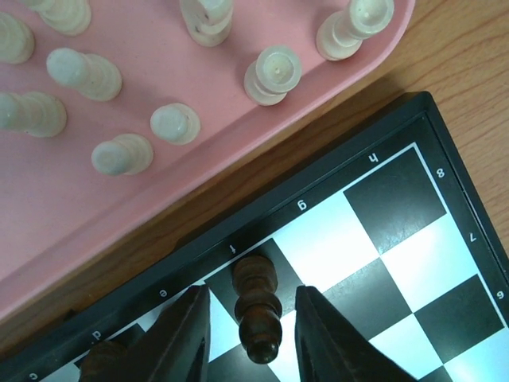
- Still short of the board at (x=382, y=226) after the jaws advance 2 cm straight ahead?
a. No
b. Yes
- b.
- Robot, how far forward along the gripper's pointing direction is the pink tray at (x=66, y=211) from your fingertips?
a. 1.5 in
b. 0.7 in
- a.
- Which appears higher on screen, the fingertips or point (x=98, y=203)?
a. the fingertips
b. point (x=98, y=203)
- b.
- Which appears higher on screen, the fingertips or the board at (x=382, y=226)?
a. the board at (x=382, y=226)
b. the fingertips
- a.
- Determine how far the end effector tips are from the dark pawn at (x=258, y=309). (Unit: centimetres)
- 0.4 cm
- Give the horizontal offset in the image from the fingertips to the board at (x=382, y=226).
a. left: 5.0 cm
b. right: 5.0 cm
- b.
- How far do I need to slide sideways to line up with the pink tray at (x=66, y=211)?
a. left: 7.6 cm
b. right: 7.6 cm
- a.
